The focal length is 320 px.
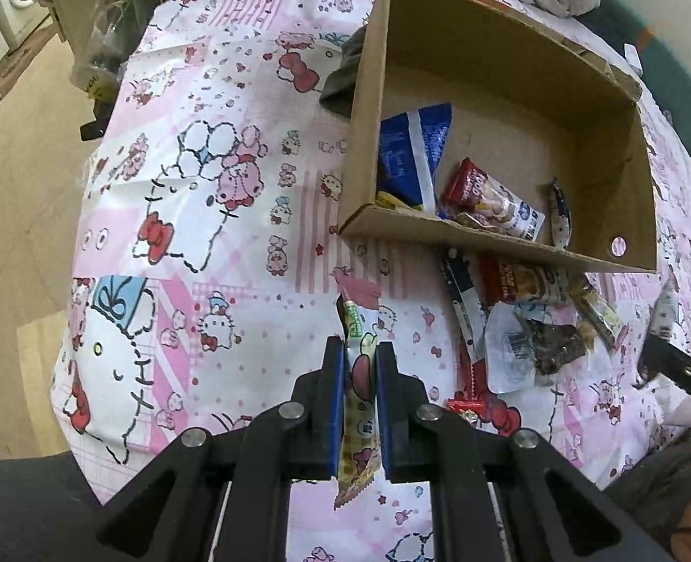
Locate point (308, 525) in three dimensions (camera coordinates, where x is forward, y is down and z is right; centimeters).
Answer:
(16.5, 16.3, -2.7)

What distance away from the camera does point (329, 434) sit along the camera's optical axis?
0.071m

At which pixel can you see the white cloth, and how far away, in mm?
(232, 227), 217 mm

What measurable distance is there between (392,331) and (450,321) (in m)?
0.048

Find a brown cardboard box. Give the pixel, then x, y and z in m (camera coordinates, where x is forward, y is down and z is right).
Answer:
(511, 67), at (0.214, -0.195, 0.151)

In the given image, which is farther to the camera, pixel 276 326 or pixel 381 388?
pixel 276 326

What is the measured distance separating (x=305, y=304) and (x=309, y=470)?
0.500 feet

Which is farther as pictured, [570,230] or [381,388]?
[570,230]

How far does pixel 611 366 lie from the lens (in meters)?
0.245

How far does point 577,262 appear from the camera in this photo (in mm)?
193

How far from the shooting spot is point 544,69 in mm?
200

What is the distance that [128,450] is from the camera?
0.158 m

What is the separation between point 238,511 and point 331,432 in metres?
0.031

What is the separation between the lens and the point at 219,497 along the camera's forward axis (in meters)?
0.061

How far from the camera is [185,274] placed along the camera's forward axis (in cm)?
19.9

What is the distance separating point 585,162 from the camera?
0.273 meters

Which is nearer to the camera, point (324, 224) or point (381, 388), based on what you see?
point (381, 388)

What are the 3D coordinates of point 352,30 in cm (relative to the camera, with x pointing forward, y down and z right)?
(31.6, -31.9, 0.6)

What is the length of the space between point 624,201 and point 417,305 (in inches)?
9.80
